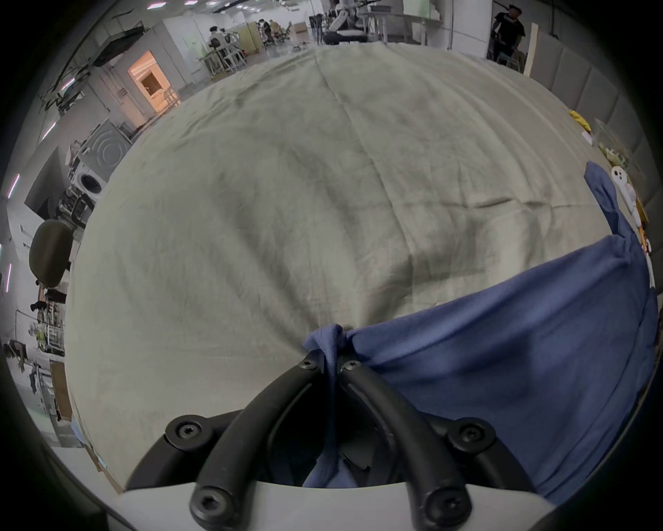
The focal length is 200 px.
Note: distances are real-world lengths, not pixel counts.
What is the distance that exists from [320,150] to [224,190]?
0.09 meters

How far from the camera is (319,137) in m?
0.15

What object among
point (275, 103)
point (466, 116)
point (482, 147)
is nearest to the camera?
point (482, 147)

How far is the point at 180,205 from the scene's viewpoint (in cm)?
14.3

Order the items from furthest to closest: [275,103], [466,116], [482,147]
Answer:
[275,103] → [466,116] → [482,147]

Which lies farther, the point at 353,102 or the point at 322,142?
the point at 353,102

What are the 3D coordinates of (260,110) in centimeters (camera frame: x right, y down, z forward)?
(-9.5, -20.7, 19.8)

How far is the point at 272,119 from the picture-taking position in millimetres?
180

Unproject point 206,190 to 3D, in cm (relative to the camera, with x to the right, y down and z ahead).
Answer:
(-11.2, -6.8, 14.4)

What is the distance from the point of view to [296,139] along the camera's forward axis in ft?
0.51

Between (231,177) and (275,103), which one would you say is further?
(275,103)

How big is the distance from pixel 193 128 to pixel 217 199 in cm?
24.0

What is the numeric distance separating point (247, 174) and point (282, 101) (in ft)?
0.53

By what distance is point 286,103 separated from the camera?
0.20 meters

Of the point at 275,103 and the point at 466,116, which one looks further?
the point at 275,103

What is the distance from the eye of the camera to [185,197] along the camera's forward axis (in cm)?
14.6

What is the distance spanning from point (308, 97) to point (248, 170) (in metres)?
0.16

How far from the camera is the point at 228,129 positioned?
189mm

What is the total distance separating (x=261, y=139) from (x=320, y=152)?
2.92 inches

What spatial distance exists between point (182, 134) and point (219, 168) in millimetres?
219

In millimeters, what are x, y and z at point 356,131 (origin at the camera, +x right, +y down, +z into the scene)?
(23, -123, 152)

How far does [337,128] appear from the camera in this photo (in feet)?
0.51

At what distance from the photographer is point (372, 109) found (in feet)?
0.55
